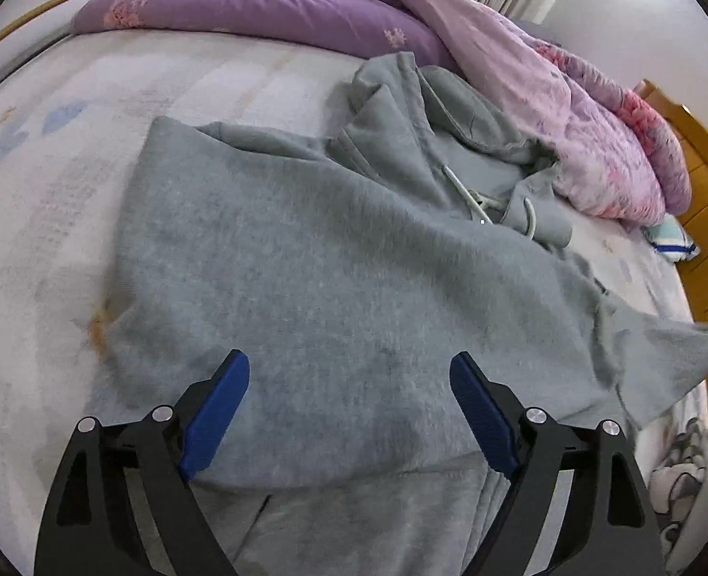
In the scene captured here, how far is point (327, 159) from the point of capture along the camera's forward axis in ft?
0.57

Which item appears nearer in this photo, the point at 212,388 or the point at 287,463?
the point at 212,388

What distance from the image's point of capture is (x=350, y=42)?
0.32 metres

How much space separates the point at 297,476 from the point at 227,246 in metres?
0.11

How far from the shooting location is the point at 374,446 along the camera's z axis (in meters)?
0.12

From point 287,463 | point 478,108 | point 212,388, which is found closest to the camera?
point 212,388

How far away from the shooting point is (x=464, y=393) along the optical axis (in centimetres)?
10.1

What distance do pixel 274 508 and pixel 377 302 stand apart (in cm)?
11.3

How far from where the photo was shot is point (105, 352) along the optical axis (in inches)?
3.89

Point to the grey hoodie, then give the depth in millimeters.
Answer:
(349, 264), 155 millimeters

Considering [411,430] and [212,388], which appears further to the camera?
[411,430]

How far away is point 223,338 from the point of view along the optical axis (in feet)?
0.40

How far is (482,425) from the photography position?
3.29 inches

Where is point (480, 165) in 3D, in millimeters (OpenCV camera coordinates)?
(142, -134, 287)

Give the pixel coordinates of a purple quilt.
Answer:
[253, 9]

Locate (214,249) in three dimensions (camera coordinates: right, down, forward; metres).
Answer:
(-0.069, -0.018, 0.134)

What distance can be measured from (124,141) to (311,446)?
242mm

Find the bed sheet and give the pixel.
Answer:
(37, 231)

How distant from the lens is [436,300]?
161 millimetres

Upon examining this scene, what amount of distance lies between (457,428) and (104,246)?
0.21 meters
